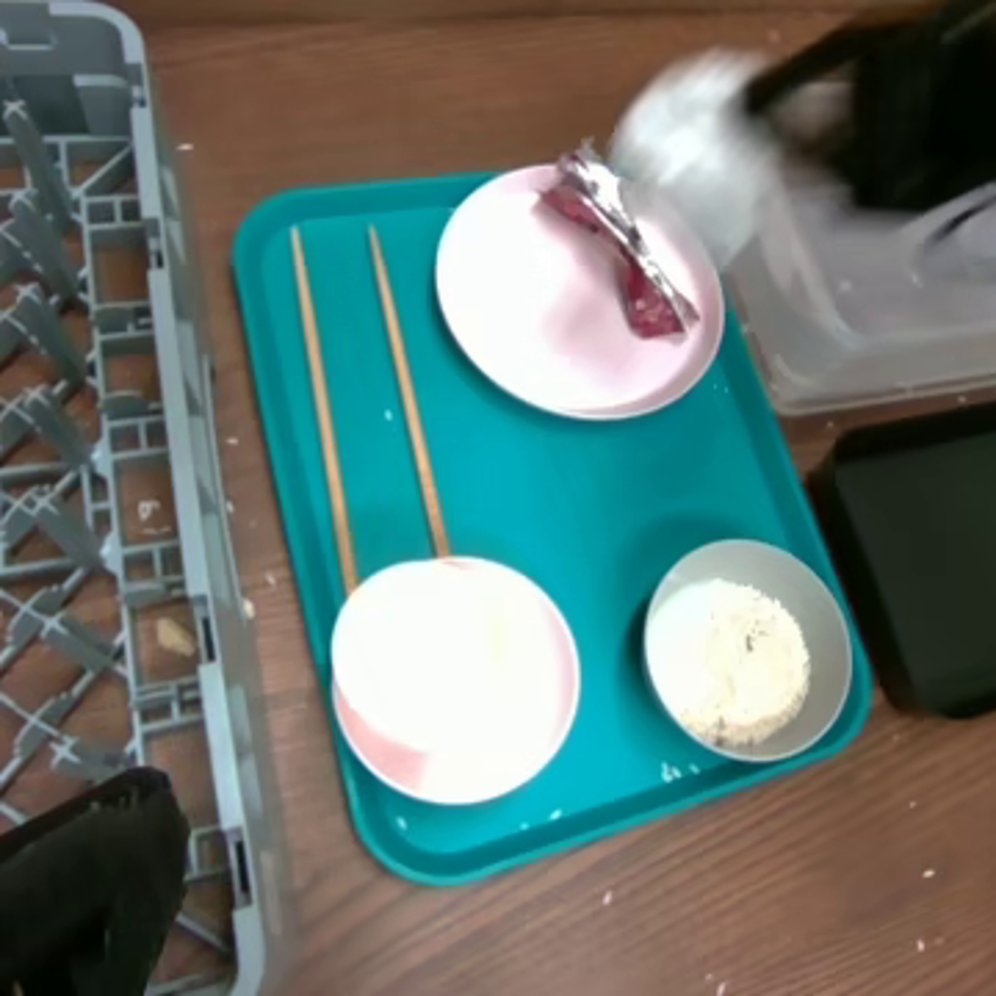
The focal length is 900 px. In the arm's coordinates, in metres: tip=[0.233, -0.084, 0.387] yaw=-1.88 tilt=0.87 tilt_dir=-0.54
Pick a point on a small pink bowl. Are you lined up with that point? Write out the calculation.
Small pink bowl: at (477, 773)
Spot straight below the gripper: (401, 848)
Error right in the picture ≈ 0.030 m
Error up in the picture ≈ 0.034 m
Picture right, in the arm's axes = (cos(yaw), sin(yaw)) = (cos(-1.88), sin(-1.88)) = (-0.304, -0.953)
Picture up, in the arm's axes = (-sin(yaw), cos(yaw)) = (0.953, -0.304)
Move = error right × picture right + error up × picture up = 0.030 × (-0.304, -0.953) + 0.034 × (0.953, -0.304) = (0.023, -0.039) m
Target = tip + move = (0.233, -0.084) + (0.023, -0.039) = (0.256, -0.123) m
Distance to move = √(0.023² + (-0.039)²) = 0.045 m
Lined up (within 0.02 m)? 0.045 ≥ 0.02, so no
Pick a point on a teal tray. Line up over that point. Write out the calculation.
Teal tray: at (579, 499)
Spot straight below the gripper: (401, 848)
Error right in the picture ≈ 0.086 m
Error up in the picture ≈ 0.198 m
Picture right, in the arm's axes = (cos(yaw), sin(yaw)) = (cos(-1.88), sin(-1.88)) = (-0.304, -0.953)
Picture up, in the arm's axes = (-sin(yaw), cos(yaw)) = (0.953, -0.304)
Move = error right × picture right + error up × picture up = 0.086 × (-0.304, -0.953) + 0.198 × (0.953, -0.304) = (0.163, -0.142) m
Target = tip + move = (0.233, -0.084) + (0.163, -0.142) = (0.396, -0.226) m
Distance to move = √(0.163² + (-0.142)²) = 0.216 m
Lined up already (within 0.02 m)? 0.216 ≥ 0.02, so no
